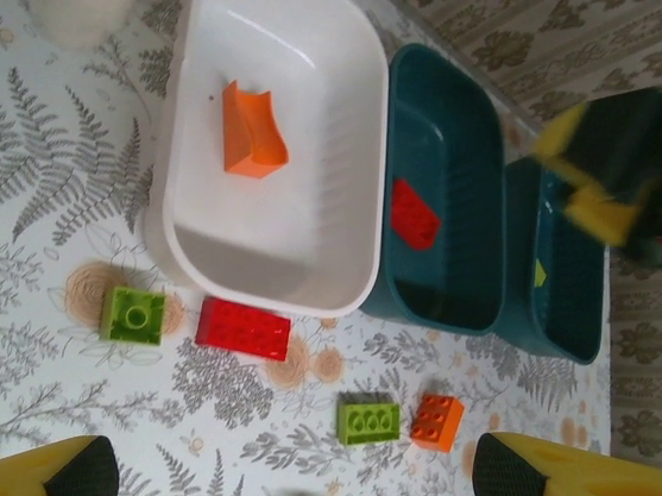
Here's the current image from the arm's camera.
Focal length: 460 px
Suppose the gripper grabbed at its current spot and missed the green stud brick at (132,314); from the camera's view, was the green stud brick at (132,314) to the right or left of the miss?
left

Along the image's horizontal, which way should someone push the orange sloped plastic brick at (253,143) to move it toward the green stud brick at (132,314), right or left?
left

